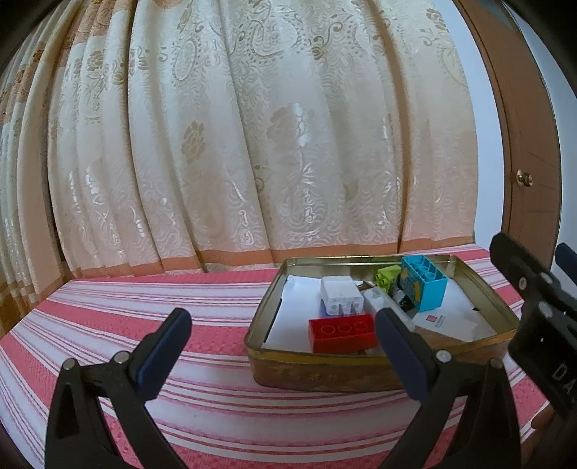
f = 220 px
> What's the length of the vector from the shallow gold-coloured metal tin seen at (361, 371) to the cream floral curtain seen at (234, 145)?
A: 7.4in
B: 14.6in
C: 3.8in
D: 28.5in
B
> If you measured from the camera, how much farther would the red-and-white striped cloth seen at (152, 299) be than the shallow gold-coloured metal tin seen at (361, 371)?
A: 7.8in
B: 4.4in
A
> Which sits further from the lens, the spot at pixel (139, 320) or the cream floral curtain seen at (234, 145)?
A: the spot at pixel (139, 320)
B: the cream floral curtain seen at (234, 145)
B
> What is the distance between the camera and the turquoise studded brick seen at (423, 286)?
A: 7.6in
B: 4.5in
A
> From the spot at pixel (308, 70), how far is the red plastic building brick seen at (341, 332)?
A: 9.4in
B: 15.8in
B
> Can you tell how far the white plug-shaped charger block seen at (339, 296) is from the camera?
A: 8.2in
B: 17.7in
A
> Need the closer of the spot at pixel (462, 179) and the red plastic building brick seen at (341, 332) to the camera.
A: the red plastic building brick seen at (341, 332)
B: the spot at pixel (462, 179)
A
> The spot at pixel (308, 70) is how far from the camera?
A: 11.5in
B: 5.7in
C: 47.0in
D: 23.3in
A
